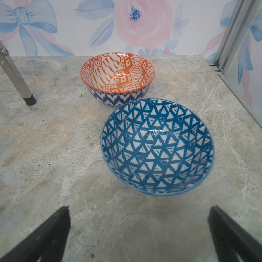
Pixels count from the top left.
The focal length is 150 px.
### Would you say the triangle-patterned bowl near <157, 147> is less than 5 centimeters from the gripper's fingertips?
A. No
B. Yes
A

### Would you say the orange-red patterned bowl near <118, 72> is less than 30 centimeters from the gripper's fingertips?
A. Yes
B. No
A

